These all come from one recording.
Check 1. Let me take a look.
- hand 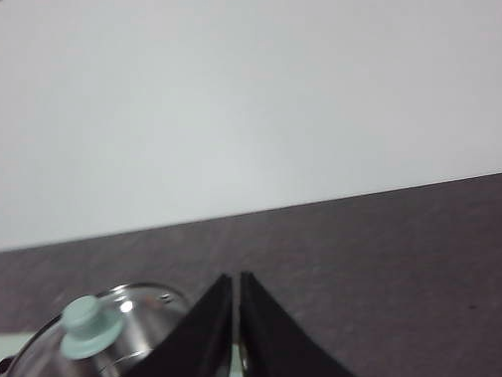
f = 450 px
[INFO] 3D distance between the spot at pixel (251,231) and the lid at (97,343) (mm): 452
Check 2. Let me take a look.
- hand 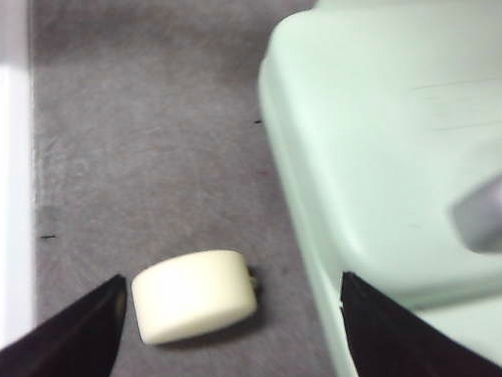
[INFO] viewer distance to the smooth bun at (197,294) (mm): 223
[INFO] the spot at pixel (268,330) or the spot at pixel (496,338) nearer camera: spot at pixel (496,338)
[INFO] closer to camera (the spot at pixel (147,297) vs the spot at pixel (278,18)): spot at pixel (147,297)
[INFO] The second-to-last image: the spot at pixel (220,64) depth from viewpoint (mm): 715
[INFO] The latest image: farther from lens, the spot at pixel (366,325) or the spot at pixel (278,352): spot at pixel (278,352)
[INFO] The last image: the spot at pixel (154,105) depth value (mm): 317
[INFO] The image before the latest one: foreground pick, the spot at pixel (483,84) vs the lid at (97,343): lid at (97,343)
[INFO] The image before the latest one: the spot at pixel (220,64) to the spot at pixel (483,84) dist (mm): 389
